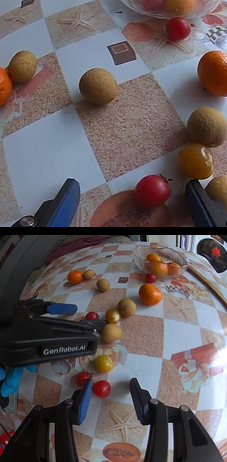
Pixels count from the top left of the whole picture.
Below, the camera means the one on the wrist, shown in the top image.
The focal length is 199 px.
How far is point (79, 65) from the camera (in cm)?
15.8
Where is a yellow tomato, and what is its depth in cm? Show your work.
Position in the image: (195, 161)
Edges: (195, 144), (195, 179)
Apparent size = 179 - 144 = 35 px
Physical size ≈ 2.1 cm
Distance from the camera = focal length · physical size / apparent size = 199 · 2.1 / 35 = 11.9 cm
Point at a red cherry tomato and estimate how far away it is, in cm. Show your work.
Position in the image: (152, 190)
Edges: (134, 198), (169, 184)
Apparent size = √((169 - 134)² + (198 - 184)²) = 38 px
Physical size ≈ 2.2 cm
Distance from the camera = focal length · physical size / apparent size = 199 · 2.2 / 38 = 11.5 cm
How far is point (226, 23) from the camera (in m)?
0.19
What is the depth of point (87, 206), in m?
0.12
